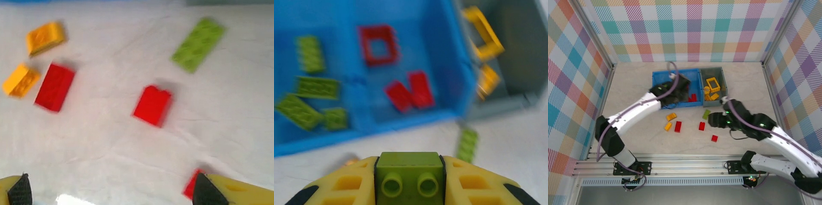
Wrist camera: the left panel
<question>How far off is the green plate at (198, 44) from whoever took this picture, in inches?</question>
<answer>12.7in</answer>
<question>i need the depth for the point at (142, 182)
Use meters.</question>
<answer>0.327m</answer>
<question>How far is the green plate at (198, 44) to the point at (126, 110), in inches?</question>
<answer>4.7in</answer>
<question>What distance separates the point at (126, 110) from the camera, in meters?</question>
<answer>0.345m</answer>
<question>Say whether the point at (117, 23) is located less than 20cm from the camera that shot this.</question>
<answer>No</answer>
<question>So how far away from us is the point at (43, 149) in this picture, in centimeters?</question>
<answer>36.9cm</answer>
